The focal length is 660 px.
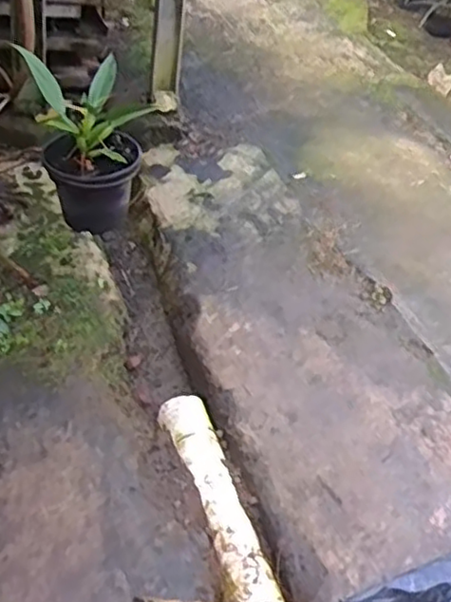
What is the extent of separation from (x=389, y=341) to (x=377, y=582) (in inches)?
19.70

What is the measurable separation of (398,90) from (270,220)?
3.352ft

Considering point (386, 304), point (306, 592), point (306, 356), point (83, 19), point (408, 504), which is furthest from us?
point (83, 19)

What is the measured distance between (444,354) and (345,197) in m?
0.58

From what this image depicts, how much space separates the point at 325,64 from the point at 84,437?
1842 millimetres

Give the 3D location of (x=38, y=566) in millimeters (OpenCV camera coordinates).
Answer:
(-258, 365, 931)

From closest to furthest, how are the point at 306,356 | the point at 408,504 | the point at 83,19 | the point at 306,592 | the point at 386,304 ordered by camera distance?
the point at 306,592 → the point at 408,504 → the point at 306,356 → the point at 386,304 → the point at 83,19

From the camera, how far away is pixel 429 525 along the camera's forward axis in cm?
102.9

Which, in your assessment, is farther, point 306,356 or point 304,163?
point 304,163

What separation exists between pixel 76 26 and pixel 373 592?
158.4 cm

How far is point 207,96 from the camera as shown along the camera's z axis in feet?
6.93

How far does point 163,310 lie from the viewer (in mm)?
1428

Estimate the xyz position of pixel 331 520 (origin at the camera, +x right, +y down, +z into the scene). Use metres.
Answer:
(0.160, 0.330, 1.024)

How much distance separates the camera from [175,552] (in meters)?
0.98

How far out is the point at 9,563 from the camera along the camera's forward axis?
0.93 meters

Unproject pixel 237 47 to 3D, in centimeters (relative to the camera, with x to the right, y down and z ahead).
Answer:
(4.7, -95.1, 244.2)

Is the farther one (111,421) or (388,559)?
(111,421)

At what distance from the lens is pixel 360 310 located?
4.559ft

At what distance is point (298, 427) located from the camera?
1147 millimetres

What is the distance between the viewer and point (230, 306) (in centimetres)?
135.5

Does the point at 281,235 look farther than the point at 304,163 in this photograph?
No

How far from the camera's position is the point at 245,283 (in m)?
1.41

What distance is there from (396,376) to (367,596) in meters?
0.45
